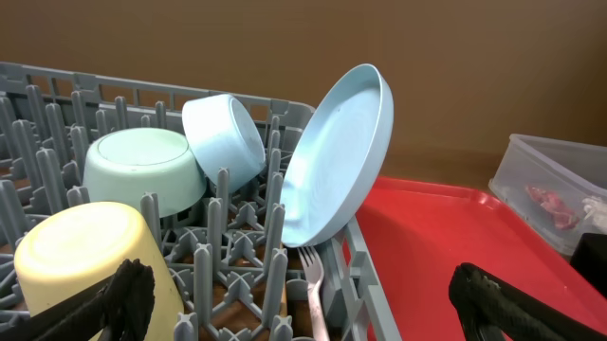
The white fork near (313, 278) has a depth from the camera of 28.1 centimeters.
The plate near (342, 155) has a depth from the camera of 30.7 centimeters.
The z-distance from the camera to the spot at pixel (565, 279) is 37.0 centimeters.
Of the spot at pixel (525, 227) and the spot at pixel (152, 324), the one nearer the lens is the spot at pixel (152, 324).
